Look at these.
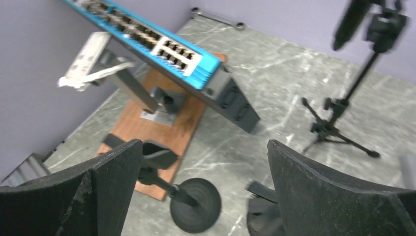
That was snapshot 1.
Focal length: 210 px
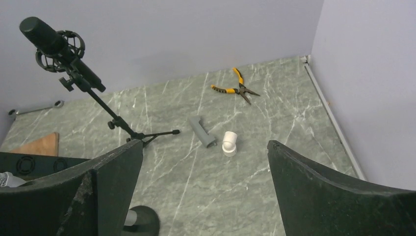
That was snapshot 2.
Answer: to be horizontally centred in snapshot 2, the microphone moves right.
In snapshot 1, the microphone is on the right.
